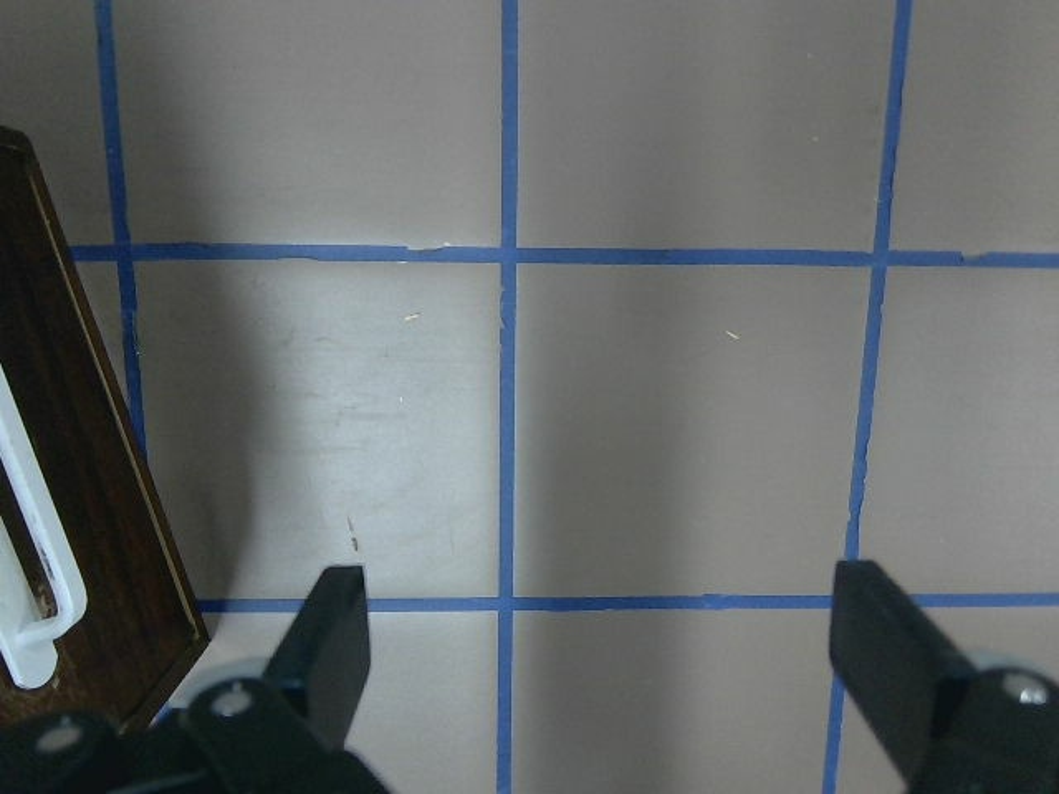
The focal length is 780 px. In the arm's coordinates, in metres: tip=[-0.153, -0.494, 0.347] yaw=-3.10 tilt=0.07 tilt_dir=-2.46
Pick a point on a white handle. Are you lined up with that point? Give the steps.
White handle: pixel (27, 636)
Spot straight below the gripper: (544, 367)
Error right in the image: about -0.236 m
Error up in the image: about -0.093 m
Image right, in the arm's axes = (cos(yaw), sin(yaw)) = (cos(-3.10), sin(-3.10)) = (-0.999, -0.042)
Image up, in the arm's axes = (-sin(yaw), cos(yaw)) = (0.042, -0.999)
Move = error right * image right + error up * image up = -0.236 * (-0.999, -0.042) + (-0.093) * (0.042, -0.999) = (0.232, 0.103) m
New position = tip + move = (-0.153, -0.494) + (0.232, 0.103) = (0.079, -0.391) m
Length of the move = sqrt(0.232^2 + 0.103^2) = 0.254 m
Lined up (within 0.02 m)? 0.254 >= 0.02, so no
